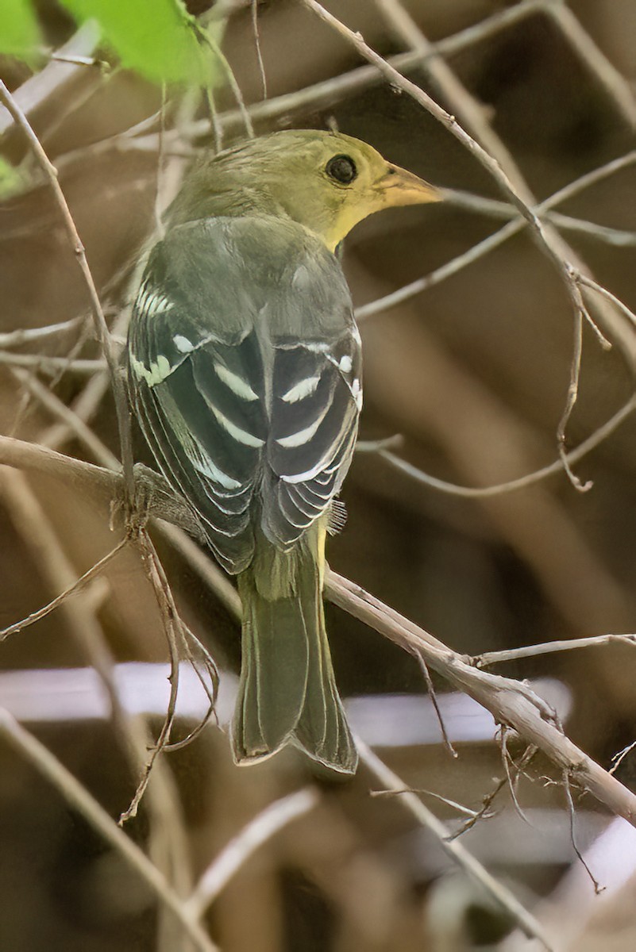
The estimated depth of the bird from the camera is 39 centimetres.
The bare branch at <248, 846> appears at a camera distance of 41 centimetres.
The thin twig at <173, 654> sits 40 centimetres from the camera.
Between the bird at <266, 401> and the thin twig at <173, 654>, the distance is 7 centimetres.
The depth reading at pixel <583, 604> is 43 centimetres.
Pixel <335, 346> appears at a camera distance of 41 centimetres.
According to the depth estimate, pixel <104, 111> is 41 centimetres from the camera.
